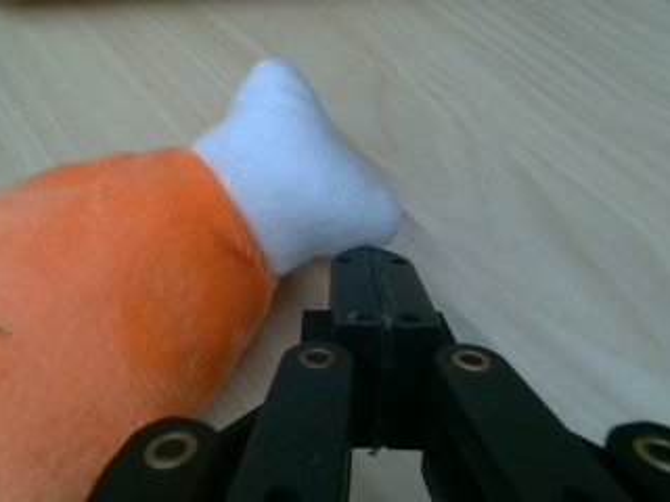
Give the pixel coordinates of an orange plush drumstick. Not visible? Then just say "missing".

x=68, y=304

